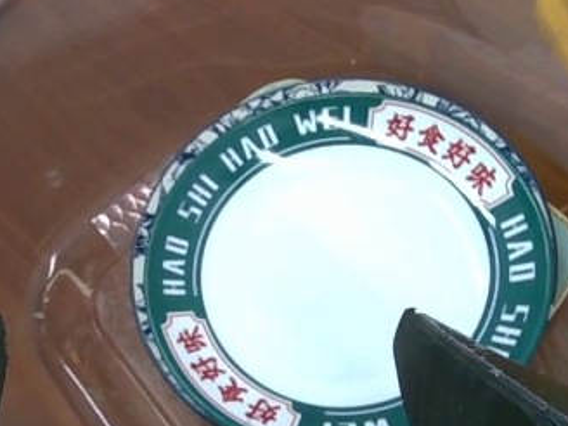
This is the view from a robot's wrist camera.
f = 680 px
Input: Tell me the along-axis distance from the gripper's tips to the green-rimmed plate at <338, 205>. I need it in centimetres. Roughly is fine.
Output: 17 centimetres
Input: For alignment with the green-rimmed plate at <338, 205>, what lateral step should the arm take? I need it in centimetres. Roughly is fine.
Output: Right: 7 centimetres
